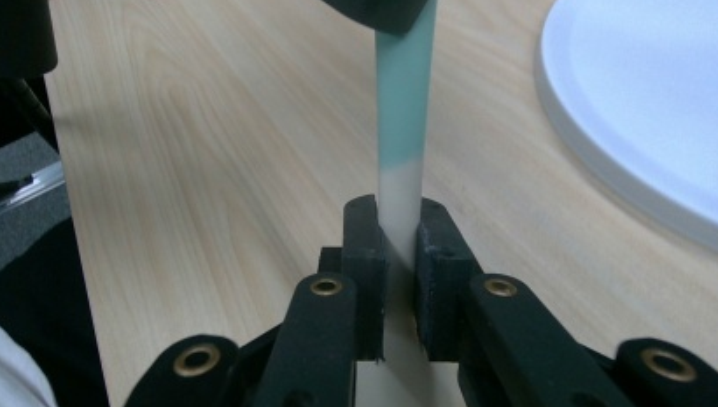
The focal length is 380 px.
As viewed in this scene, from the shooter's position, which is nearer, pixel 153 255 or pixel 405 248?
pixel 405 248

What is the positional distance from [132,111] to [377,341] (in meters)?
0.21

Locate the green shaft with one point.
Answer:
(403, 107)

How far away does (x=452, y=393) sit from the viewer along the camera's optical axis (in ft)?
0.33

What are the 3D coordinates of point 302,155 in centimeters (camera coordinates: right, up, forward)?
(-2.7, 2.3, 18.2)

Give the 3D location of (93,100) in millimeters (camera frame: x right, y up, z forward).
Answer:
(-163, 63, 232)

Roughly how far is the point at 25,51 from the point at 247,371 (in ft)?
0.42

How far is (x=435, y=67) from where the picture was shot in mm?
202

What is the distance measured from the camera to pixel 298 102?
20.2 cm

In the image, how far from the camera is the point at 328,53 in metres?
0.22

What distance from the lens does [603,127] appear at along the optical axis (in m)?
0.15

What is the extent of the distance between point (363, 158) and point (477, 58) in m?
0.09

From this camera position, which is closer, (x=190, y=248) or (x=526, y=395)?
(x=526, y=395)

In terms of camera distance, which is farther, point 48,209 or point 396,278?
point 48,209

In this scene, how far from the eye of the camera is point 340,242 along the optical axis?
0.500 feet

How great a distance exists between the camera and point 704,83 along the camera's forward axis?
0.516 feet

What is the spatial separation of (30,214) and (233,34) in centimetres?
115.4

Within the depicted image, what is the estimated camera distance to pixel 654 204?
13.5 centimetres
